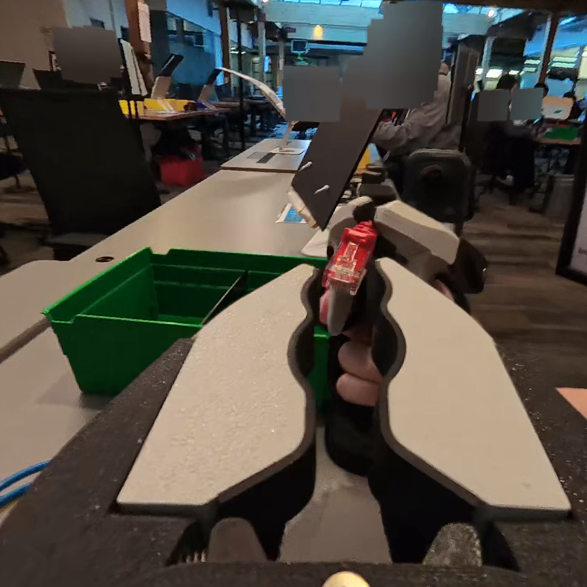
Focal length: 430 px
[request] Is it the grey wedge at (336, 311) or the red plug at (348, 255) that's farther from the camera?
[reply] The grey wedge.
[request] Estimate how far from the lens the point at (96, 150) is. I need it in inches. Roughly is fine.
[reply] 60 in.
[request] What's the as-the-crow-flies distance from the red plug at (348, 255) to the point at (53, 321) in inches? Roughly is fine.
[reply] 15 in.
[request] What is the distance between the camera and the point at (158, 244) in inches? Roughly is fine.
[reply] 42 in.
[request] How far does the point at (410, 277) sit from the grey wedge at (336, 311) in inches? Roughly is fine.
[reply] 4 in.
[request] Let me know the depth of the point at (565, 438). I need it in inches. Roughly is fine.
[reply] 3 in.
